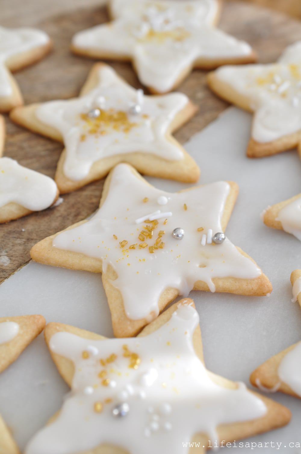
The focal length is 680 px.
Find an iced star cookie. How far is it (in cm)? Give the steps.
Pixel: (156, 247)
Opposite edges: (34, 245), (256, 263)
Span in the image = √((256 − 34)² + (263 − 245)²) = 223 px
Real span ≈ 7.0 cm
Depth = focal length × real span ÷ span in the image = 680 × 7.0 ÷ 223 = 21.3 cm
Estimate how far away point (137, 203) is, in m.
0.227
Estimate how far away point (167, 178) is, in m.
0.243
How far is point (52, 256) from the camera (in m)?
0.217
